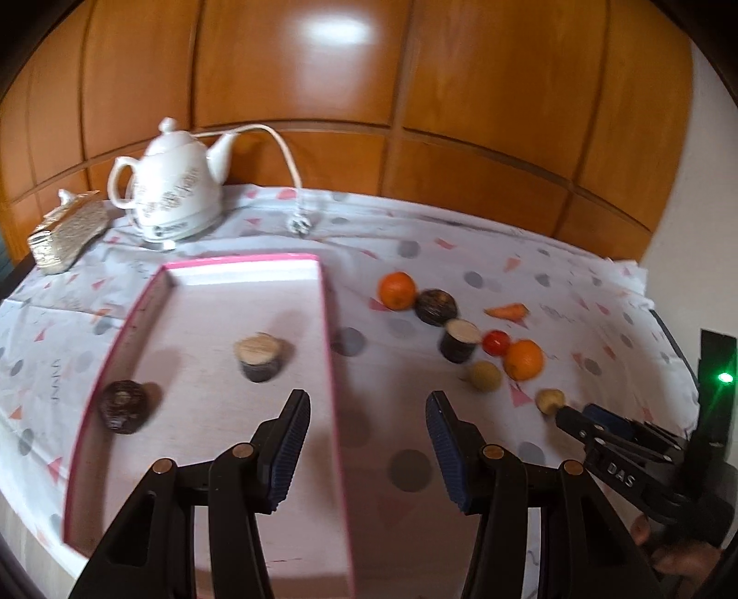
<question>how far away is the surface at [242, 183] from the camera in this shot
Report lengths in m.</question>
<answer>It's roughly 0.449 m from the lens.</answer>
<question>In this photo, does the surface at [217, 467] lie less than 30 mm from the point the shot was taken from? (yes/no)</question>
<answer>No.</answer>
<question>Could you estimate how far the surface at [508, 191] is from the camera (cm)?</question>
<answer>The camera is 45.2 cm from the surface at [508, 191].</answer>
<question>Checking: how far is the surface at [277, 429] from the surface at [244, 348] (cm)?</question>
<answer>They're about 11.8 cm apart.</answer>
